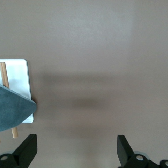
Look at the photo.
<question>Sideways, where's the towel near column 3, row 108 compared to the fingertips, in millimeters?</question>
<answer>left: 224 mm</answer>
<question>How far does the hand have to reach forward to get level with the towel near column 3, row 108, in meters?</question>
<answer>about 0.213 m</answer>
